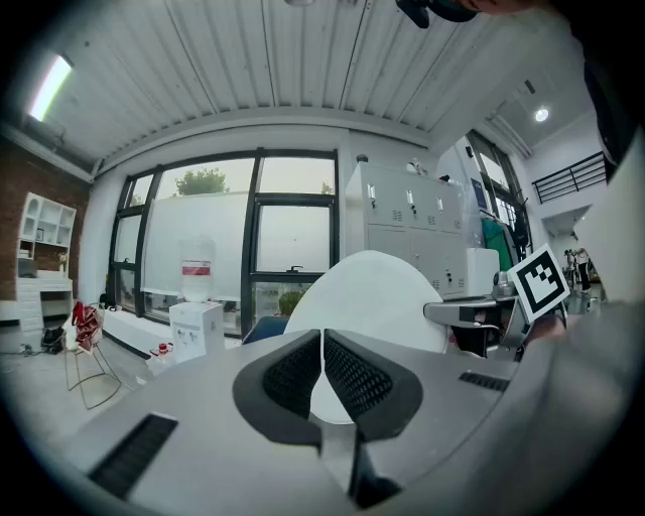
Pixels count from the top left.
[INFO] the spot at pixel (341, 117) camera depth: 1.4 m
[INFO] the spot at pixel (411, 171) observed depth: 1.0 m
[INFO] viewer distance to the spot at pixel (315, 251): 1.6 m
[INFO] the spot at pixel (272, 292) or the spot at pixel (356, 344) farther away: the spot at pixel (272, 292)
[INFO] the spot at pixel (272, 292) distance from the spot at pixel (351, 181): 1.3 m
